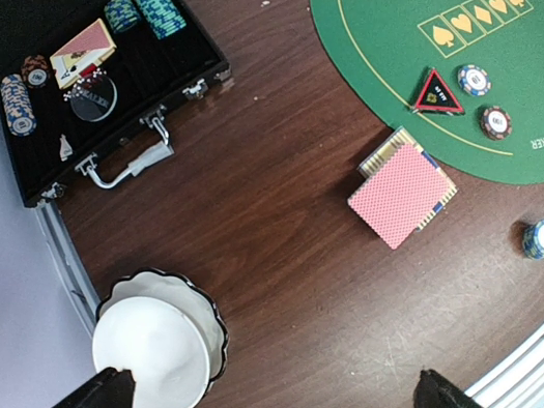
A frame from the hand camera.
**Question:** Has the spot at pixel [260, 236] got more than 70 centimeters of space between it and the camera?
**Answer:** Nope

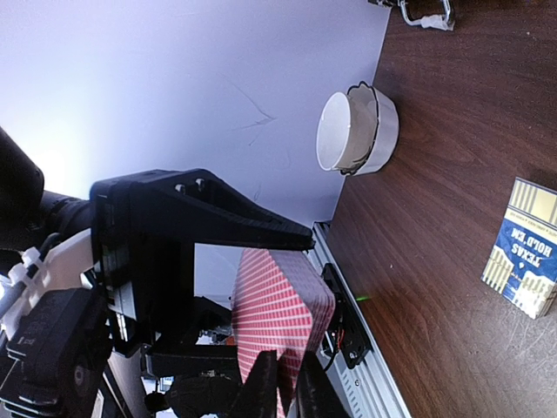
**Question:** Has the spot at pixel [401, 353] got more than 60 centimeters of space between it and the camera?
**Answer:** Nope

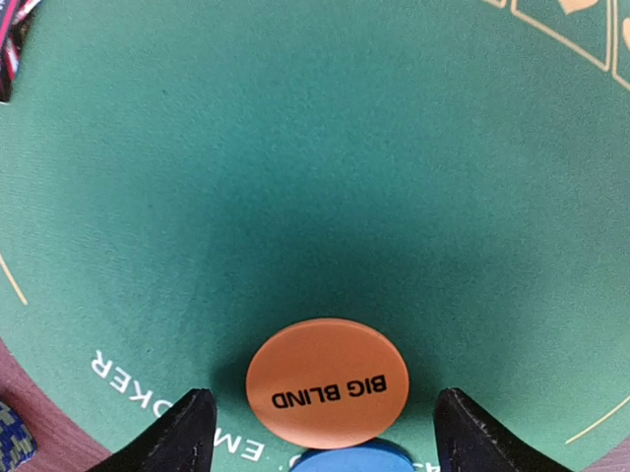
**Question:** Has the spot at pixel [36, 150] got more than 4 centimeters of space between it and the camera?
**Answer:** Yep

